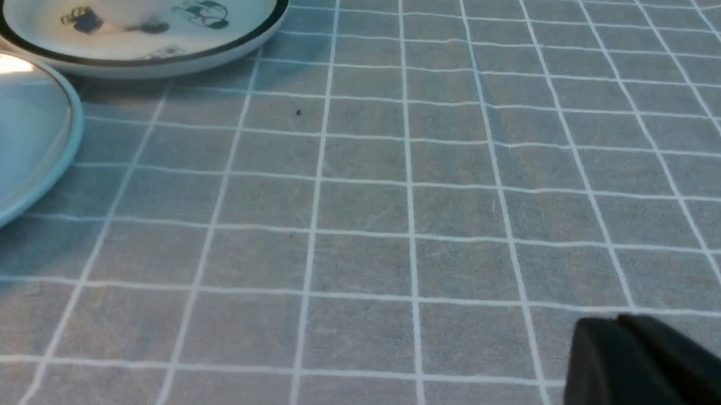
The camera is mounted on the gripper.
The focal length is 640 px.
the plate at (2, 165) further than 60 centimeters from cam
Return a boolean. False
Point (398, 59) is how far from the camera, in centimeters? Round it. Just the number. 44
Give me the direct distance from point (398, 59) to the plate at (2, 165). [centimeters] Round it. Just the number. 24
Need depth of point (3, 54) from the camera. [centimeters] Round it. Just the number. 37
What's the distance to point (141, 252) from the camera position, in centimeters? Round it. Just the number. 30
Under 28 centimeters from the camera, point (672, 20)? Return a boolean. False
